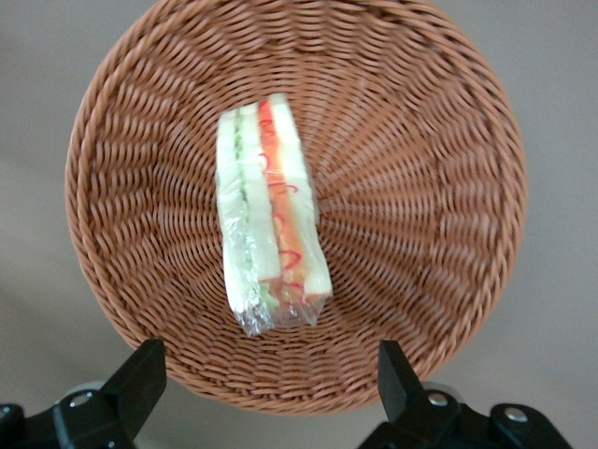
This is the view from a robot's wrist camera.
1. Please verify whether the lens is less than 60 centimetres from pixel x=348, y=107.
yes
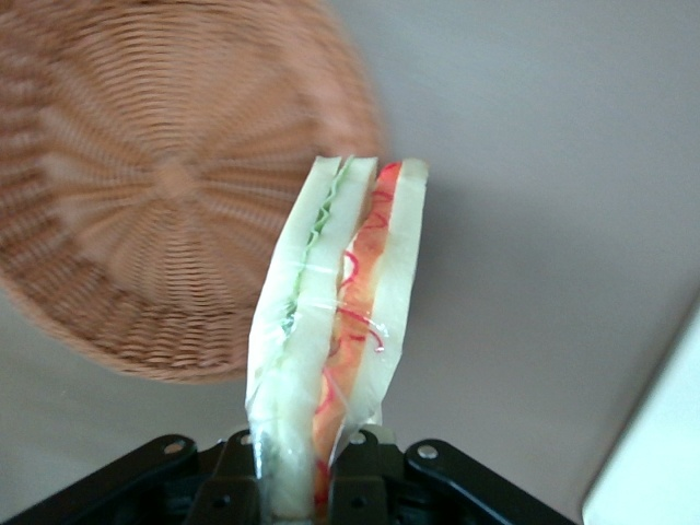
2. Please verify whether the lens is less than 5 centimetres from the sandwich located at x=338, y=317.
no
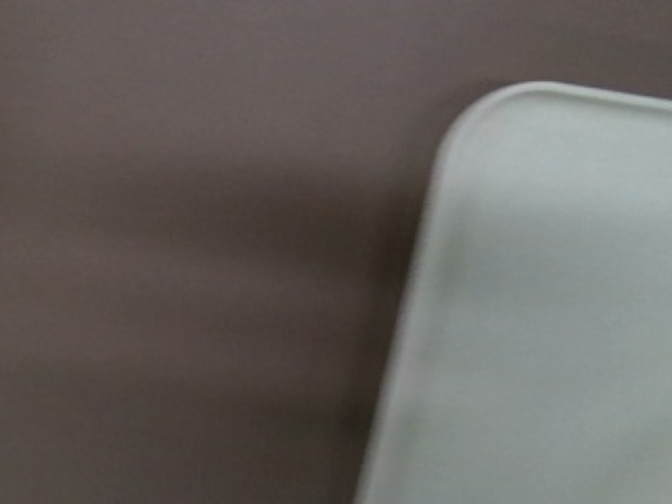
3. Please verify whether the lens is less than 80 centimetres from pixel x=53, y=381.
yes
